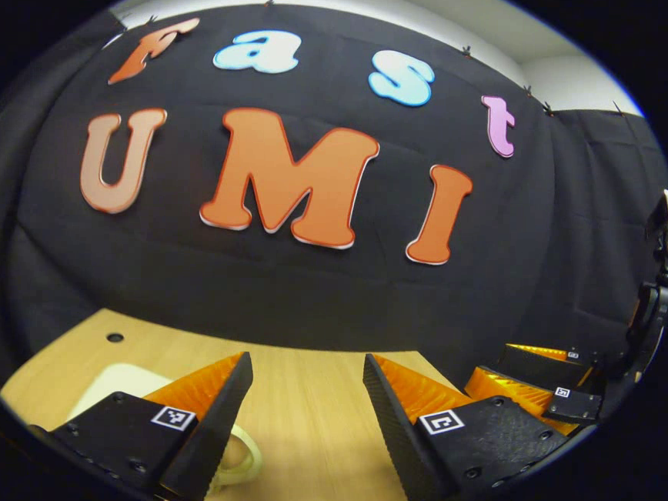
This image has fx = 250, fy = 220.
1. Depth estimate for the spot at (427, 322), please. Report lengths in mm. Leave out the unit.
774
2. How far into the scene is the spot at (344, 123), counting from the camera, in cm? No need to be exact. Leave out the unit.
54
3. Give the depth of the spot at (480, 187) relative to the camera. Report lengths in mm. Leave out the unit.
669
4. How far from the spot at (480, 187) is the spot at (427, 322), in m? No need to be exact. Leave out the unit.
0.54
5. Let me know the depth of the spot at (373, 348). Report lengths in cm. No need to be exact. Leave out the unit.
76
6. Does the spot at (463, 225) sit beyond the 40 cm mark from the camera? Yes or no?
yes
